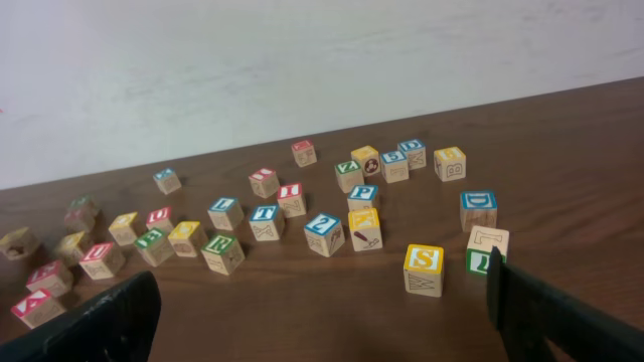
Input: Which one is deeper in the image, pixel x=360, y=126 or pixel x=427, y=309?
[A] pixel x=427, y=309
[B] pixel x=360, y=126
Output: [B] pixel x=360, y=126
Input: Compare the depth of pixel x=292, y=182 and pixel x=288, y=128; which is closer to the camera?
[A] pixel x=288, y=128
[B] pixel x=292, y=182
Output: [B] pixel x=292, y=182
Input: Please report the distance between the lens and pixel x=295, y=298.
[A] 308 millimeters
[B] 694 millimeters
[C] 1041 millimeters
[D] 462 millimeters
Output: [A] 308 millimeters
Input: What depth would a depth sensor at the camera report for pixel x=556, y=60?
[A] 295 millimeters
[B] 543 millimeters
[C] 1001 millimeters
[D] 1845 millimeters
Output: [B] 543 millimeters
Input: Distance from pixel x=295, y=298 to pixel x=360, y=126?
[A] 560 millimeters
[B] 270 millimeters
[C] 389 millimeters
Output: [C] 389 millimeters
Input: Depth reading at pixel x=321, y=125?
[A] 621 millimeters
[B] 1275 millimeters
[C] 2618 millimeters
[D] 5375 millimeters
Output: [A] 621 millimeters
